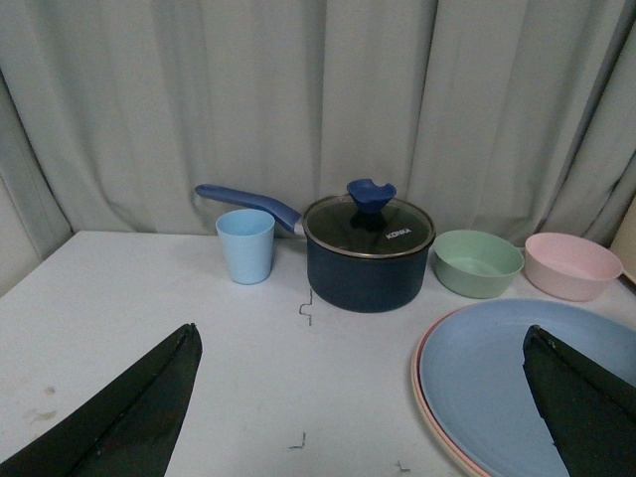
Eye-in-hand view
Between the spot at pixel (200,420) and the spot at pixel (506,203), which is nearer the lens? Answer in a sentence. The spot at pixel (200,420) sits closer.
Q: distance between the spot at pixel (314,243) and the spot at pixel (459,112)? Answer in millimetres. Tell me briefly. Roughly 250 mm.
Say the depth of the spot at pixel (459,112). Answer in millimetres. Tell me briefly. Estimated at 503 mm.
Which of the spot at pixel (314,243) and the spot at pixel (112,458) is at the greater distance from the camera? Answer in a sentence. That's the spot at pixel (314,243).
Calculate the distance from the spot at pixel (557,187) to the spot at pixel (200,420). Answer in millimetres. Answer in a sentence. I'd say 560 mm.
